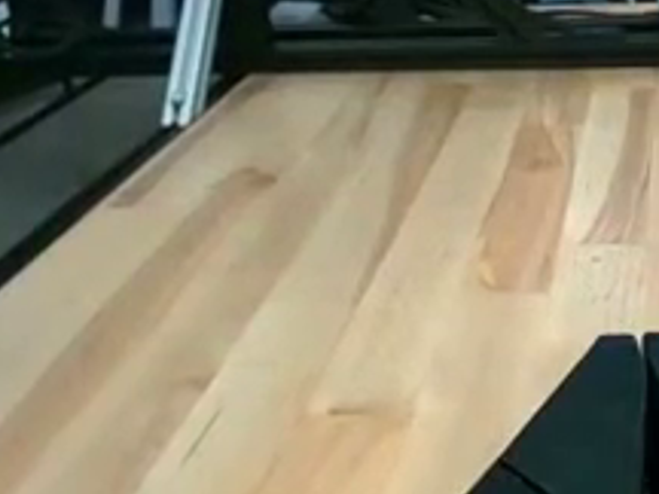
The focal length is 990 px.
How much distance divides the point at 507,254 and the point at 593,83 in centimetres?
25.8

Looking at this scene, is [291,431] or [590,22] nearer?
[291,431]

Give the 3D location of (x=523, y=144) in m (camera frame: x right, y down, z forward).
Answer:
(0.121, -0.064, 0.613)

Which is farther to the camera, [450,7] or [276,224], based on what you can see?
[450,7]

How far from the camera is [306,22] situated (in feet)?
2.713

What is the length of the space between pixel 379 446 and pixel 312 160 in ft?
0.962

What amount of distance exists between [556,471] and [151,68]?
2.598 ft

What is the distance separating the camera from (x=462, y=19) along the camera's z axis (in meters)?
0.783

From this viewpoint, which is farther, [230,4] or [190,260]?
[230,4]

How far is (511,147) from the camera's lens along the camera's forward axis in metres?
0.610

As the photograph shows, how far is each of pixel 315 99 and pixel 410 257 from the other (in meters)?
0.270

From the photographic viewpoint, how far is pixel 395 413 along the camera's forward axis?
393 mm

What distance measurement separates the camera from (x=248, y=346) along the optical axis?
1.492 ft

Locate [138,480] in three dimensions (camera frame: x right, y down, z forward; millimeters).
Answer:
(-65, 84, 387)

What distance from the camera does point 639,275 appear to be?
451 mm

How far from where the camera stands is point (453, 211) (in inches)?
21.35

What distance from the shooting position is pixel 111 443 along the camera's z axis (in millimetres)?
409

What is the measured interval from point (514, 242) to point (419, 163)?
4.92 inches

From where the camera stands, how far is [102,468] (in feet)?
1.300

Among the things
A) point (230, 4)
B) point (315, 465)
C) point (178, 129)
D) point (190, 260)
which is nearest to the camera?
point (315, 465)

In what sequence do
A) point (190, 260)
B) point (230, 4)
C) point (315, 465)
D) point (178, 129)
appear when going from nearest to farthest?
point (315, 465), point (190, 260), point (178, 129), point (230, 4)

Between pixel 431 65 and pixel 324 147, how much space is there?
0.509 feet

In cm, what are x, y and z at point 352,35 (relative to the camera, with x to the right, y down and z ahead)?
(2.0, -16.8, 80.3)
